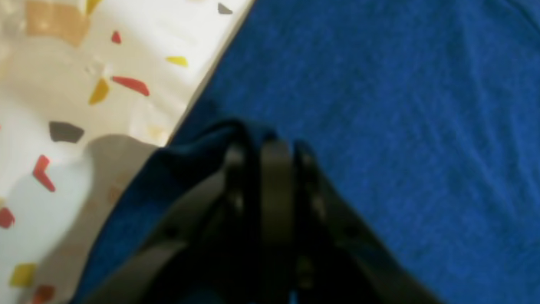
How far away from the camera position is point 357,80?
20.3 centimetres

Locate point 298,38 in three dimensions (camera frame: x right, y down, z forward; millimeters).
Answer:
(13, -50, 189)

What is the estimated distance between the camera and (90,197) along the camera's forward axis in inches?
5.79

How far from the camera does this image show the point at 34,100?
0.460 ft

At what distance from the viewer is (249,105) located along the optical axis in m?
0.177

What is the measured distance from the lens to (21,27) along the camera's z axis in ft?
0.458

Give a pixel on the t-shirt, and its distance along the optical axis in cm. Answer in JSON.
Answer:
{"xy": [419, 81], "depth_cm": 22.1}

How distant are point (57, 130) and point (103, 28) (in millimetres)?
40

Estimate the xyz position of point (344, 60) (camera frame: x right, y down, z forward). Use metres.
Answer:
(0.034, -0.042, 0.200)

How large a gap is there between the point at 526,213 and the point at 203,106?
0.218 m

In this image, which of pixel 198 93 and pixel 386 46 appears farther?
pixel 386 46

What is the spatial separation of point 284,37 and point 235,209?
11.0 centimetres

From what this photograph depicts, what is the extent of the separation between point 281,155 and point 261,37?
0.090m

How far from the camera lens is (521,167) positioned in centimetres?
26.0

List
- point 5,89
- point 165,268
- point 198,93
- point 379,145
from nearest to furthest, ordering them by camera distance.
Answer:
point 165,268, point 5,89, point 198,93, point 379,145

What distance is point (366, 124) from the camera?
20.5 cm

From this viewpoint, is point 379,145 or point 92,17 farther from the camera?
point 379,145

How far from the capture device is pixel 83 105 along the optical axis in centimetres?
14.8
